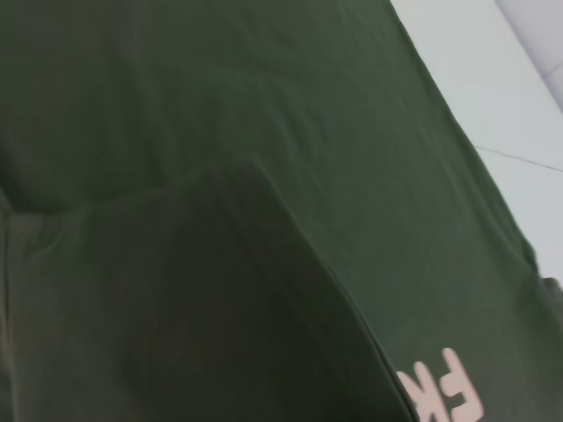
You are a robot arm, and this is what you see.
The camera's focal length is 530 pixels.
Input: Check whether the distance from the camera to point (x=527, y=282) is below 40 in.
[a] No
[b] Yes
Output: b
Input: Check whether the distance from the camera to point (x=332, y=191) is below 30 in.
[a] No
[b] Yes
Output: b
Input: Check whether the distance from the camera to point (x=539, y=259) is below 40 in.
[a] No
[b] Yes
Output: b
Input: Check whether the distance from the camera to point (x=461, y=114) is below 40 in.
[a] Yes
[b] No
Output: a
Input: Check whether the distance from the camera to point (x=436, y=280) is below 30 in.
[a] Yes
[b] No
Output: a
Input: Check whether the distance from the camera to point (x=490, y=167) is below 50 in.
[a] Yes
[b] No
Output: a
